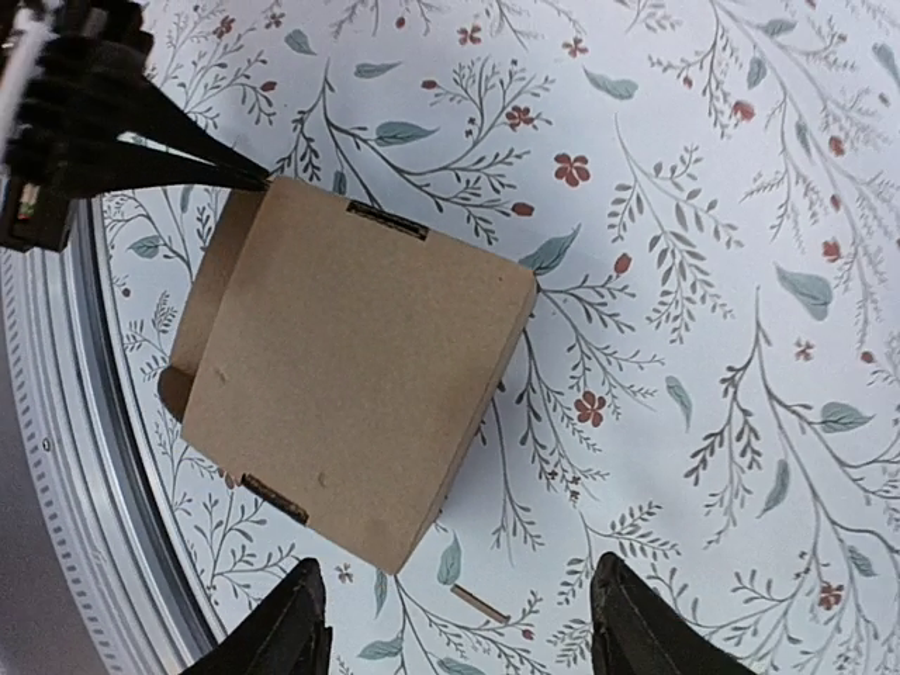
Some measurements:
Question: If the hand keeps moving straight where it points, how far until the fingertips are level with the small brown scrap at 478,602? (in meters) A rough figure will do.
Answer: 0.07 m

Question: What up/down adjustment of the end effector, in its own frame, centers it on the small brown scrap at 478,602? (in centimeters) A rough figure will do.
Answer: Down 11 cm

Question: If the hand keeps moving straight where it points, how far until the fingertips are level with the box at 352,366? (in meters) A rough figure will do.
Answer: 0.07 m

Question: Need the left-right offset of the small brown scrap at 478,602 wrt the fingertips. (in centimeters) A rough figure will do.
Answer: Right 1 cm

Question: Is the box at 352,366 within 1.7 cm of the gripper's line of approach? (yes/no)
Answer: No

